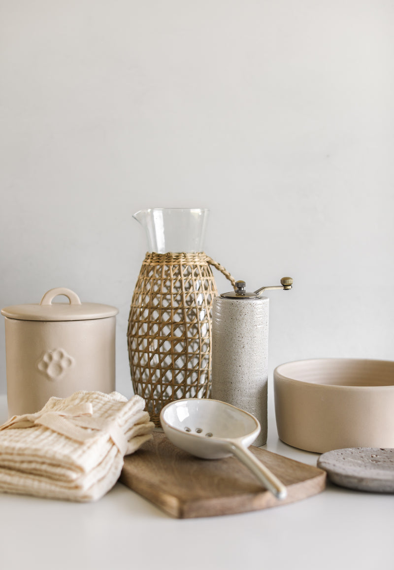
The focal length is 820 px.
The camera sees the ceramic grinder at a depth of 38.2in.
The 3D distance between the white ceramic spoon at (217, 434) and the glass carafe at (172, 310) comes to 7.6in.
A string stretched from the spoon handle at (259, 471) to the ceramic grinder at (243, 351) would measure 8.3in.
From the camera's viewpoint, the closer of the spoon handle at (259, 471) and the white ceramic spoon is the spoon handle.
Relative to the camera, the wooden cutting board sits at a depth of 32.9in.
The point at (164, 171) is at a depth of 50.9in.
